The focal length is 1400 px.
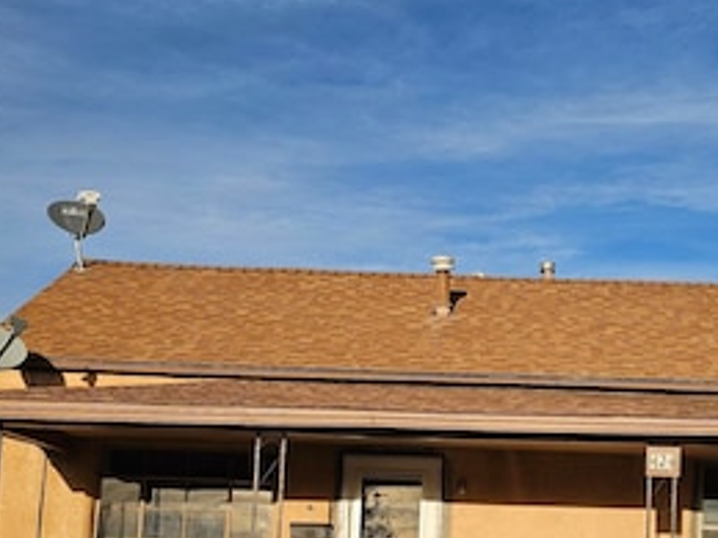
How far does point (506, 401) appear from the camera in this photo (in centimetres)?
1184

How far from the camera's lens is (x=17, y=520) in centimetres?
1308

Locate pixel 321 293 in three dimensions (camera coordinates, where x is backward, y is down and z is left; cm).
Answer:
(-1545, 28, 40)

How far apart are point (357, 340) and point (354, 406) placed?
2.99 meters

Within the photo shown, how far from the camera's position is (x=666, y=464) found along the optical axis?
35.8ft

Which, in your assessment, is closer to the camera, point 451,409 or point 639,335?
point 451,409

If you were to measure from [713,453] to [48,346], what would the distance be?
20.8 ft

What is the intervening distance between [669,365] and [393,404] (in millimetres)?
3355

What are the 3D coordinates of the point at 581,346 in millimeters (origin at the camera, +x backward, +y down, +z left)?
(-13936, 776, -2235)

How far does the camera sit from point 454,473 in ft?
42.1

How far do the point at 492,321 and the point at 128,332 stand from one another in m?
3.69

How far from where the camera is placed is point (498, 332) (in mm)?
14299

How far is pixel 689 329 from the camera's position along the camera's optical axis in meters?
14.3

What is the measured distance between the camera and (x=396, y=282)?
1579cm

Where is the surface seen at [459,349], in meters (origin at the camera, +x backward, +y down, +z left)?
(-13.88, 0.80, -1.00)

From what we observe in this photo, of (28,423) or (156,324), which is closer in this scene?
(28,423)

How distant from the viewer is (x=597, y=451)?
40.4 feet

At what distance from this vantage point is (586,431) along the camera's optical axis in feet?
35.8

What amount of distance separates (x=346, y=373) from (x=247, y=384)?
98 centimetres

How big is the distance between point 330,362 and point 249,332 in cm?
105
